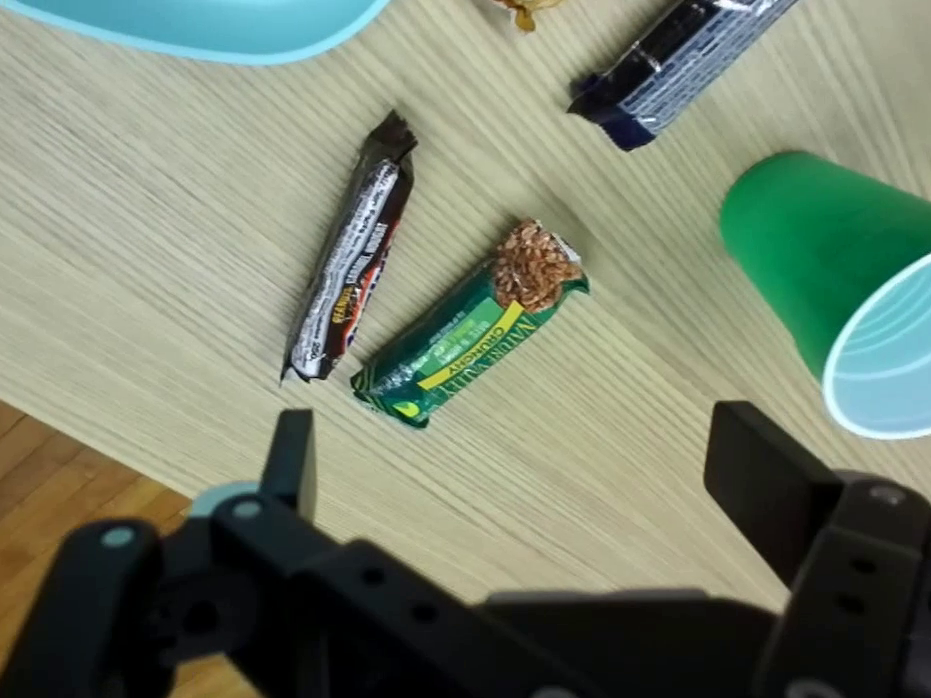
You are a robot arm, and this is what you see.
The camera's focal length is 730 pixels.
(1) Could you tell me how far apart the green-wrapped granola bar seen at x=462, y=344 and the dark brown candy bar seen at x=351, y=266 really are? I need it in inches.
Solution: Approx. 2.8 inches.
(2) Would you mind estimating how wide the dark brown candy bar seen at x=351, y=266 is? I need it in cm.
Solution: Approx. 2.8 centimeters.
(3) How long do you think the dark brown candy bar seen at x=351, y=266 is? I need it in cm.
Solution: Approx. 12.8 centimeters.
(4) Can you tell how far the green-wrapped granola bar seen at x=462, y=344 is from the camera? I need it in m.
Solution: Approx. 0.357 meters.
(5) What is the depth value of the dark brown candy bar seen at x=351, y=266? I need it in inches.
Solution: Approx. 12.8 inches.
